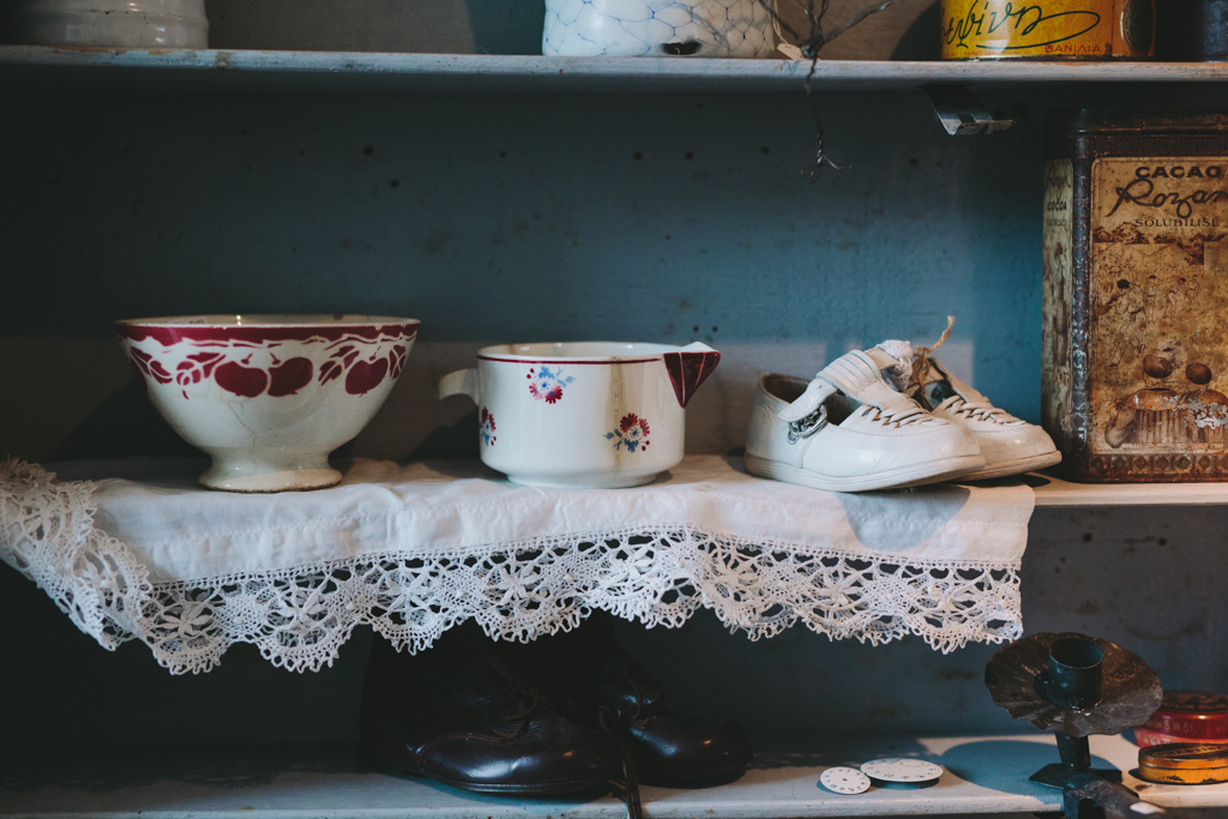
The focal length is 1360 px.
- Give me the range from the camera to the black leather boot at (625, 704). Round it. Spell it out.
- seventy-three centimetres
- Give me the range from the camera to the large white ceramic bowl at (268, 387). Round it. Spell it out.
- sixty-seven centimetres
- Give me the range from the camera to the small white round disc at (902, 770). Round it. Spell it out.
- seventy-five centimetres
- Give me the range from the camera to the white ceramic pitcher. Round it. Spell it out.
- sixty-eight centimetres
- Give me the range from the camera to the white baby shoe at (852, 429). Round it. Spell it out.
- sixty-nine centimetres
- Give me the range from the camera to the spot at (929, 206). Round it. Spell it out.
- eighty-one centimetres
